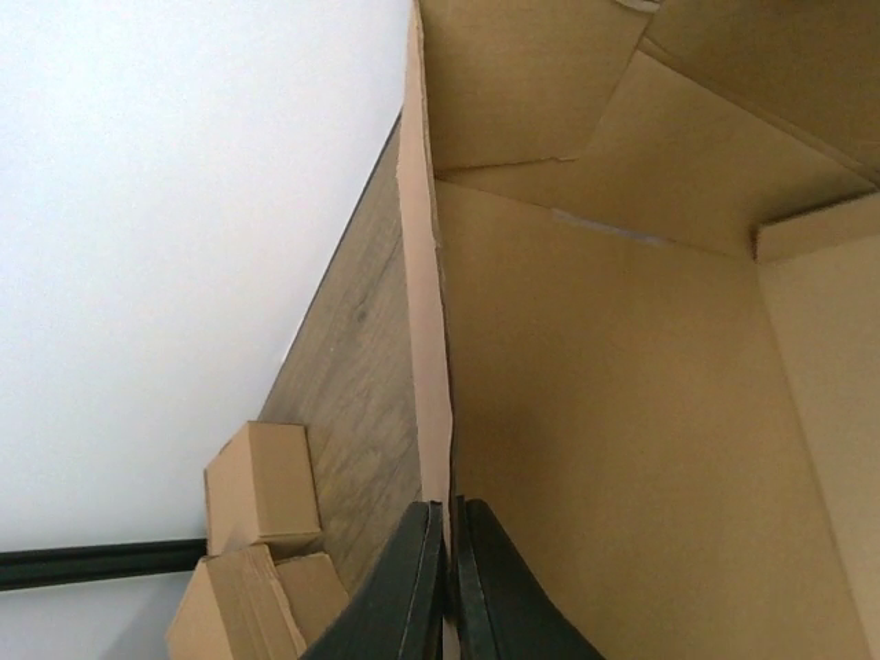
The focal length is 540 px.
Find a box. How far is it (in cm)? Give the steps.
Pixel: (257, 480)
Opposite edges: (259, 423), (264, 541)
Size in pixels = √((264 − 259)² + (541 − 423)²) = 118 px
Actual size ≈ 10.9 cm
Depth = focal length × actual size ÷ size in pixels = 540 × 10.9 ÷ 118 = 49.9 cm
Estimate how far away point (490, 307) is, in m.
0.151
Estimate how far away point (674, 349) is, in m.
0.172
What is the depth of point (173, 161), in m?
0.474
